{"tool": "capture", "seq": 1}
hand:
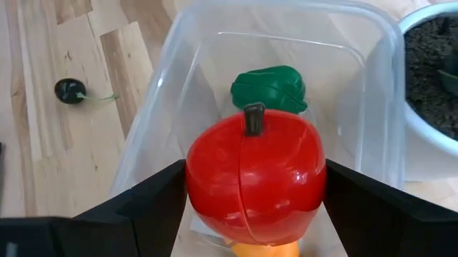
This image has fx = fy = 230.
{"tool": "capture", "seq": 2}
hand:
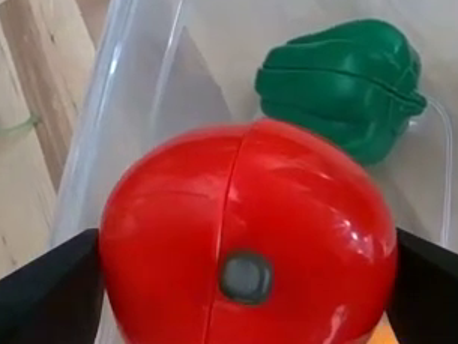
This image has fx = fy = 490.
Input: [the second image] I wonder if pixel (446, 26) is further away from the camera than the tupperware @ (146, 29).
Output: no
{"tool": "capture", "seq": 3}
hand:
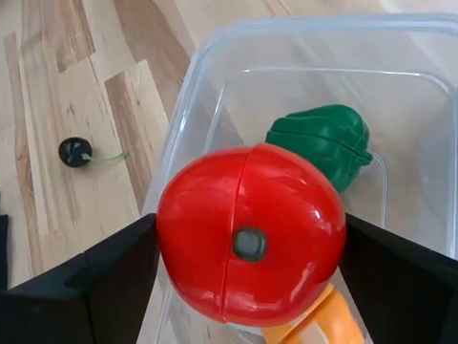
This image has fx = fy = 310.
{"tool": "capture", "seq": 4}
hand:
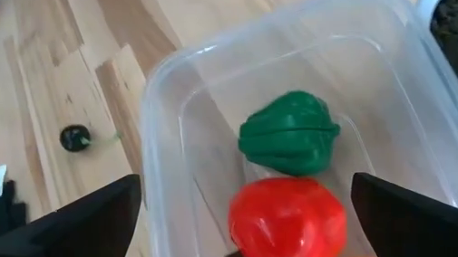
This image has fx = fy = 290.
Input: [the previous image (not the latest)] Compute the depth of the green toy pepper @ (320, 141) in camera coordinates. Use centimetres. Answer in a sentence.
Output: From where the picture was taken, the green toy pepper @ (320, 141) is about 15.9 centimetres away.
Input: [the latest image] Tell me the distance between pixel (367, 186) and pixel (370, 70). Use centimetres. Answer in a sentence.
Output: The distance separating pixel (367, 186) and pixel (370, 70) is roughly 12.0 centimetres.
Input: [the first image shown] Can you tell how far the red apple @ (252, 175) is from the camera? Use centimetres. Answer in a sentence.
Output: The red apple @ (252, 175) sits 7.7 centimetres from the camera.
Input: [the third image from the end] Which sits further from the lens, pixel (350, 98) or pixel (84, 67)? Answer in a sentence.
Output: Looking at pixel (84, 67) and pixel (350, 98), the one further back is pixel (84, 67).
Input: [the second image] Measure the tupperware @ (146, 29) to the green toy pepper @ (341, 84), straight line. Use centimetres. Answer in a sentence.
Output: A straight line from the tupperware @ (146, 29) to the green toy pepper @ (341, 84) would be 11.3 centimetres long.
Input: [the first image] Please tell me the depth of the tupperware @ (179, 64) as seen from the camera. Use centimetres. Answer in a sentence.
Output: Looking through the camera, the tupperware @ (179, 64) is about 22.3 centimetres away.
